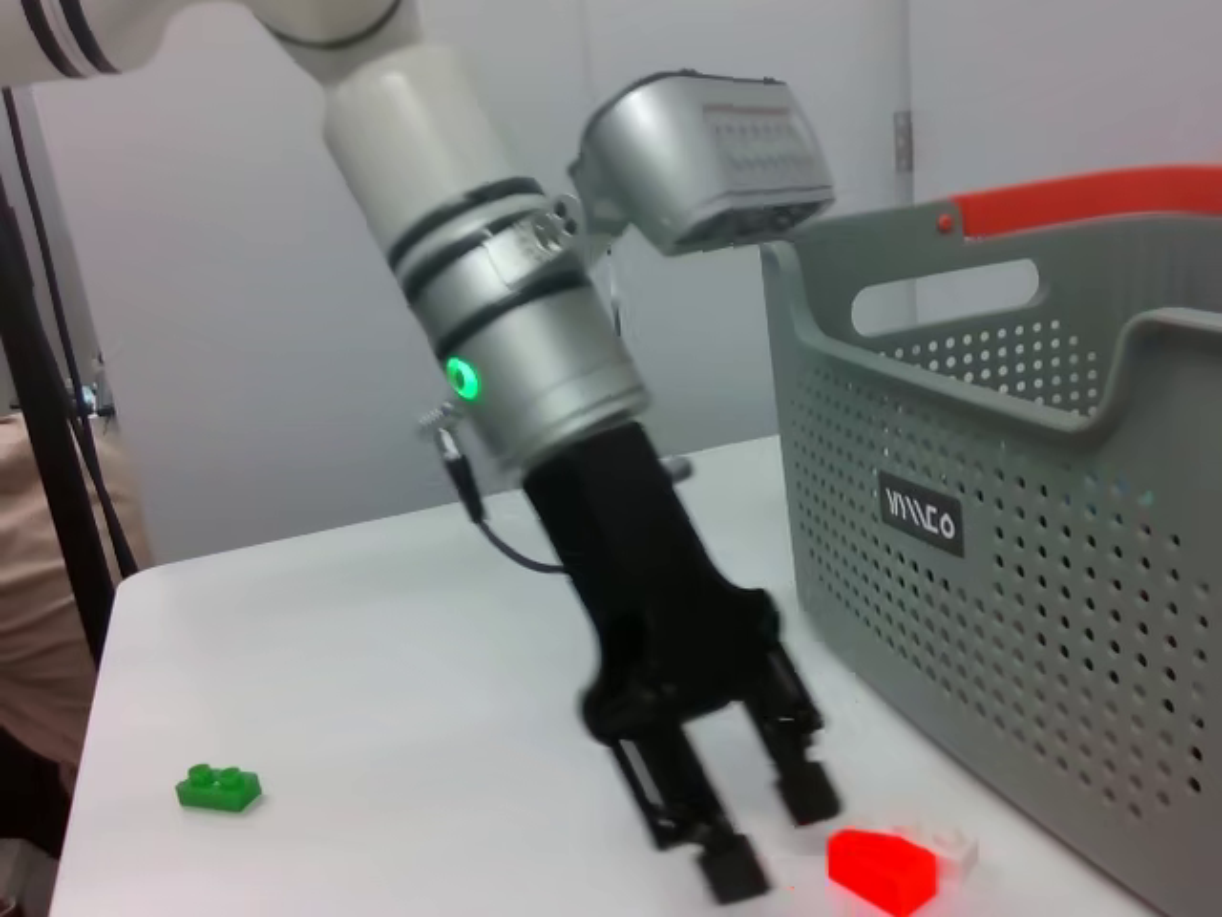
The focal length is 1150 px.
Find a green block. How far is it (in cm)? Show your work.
Pixel: (222, 788)
Endpoints: (176, 786), (260, 792)
Span in the image = √((260 − 176)² + (792 − 786)²) = 84 px
True span ≈ 3.5 cm
Distance = focal length × true span ÷ span in the image = 1150 × 3.5 ÷ 84 = 47.9 cm
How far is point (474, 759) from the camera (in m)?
0.510
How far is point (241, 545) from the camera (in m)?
0.952
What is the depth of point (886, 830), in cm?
43.1
